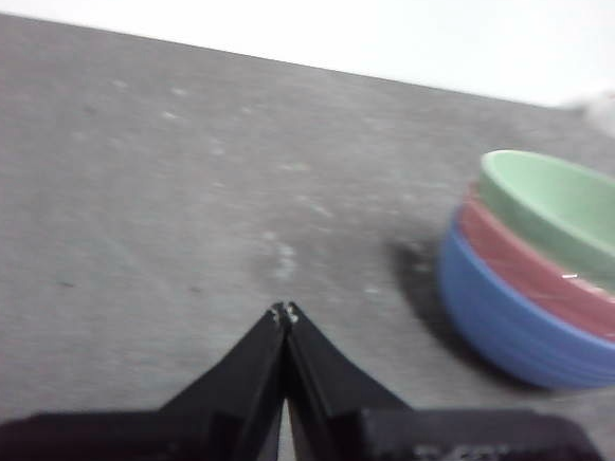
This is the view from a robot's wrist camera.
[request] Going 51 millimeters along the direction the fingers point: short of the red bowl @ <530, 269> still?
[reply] yep
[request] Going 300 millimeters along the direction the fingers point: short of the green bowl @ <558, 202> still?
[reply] nope
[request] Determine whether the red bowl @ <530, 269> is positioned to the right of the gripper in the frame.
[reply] yep
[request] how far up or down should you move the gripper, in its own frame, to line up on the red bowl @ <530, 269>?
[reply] 0.040 meters down
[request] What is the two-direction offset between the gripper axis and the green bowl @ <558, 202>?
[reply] 0.201 meters to the right, 0.039 meters down
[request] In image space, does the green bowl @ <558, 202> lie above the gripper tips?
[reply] yep
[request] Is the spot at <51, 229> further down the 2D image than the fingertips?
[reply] nope
